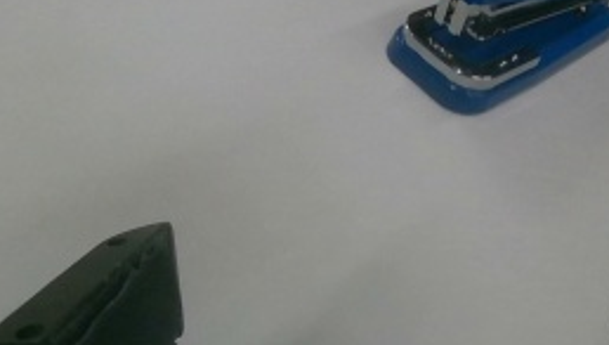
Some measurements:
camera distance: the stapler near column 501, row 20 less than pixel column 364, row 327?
Nope.

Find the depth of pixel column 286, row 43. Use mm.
244 mm.

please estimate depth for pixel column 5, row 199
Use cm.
17.7 cm or so.

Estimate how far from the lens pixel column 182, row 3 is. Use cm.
It's roughly 25.6 cm from the lens.

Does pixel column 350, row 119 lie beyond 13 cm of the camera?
Yep.

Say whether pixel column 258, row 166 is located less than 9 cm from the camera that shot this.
Nope.

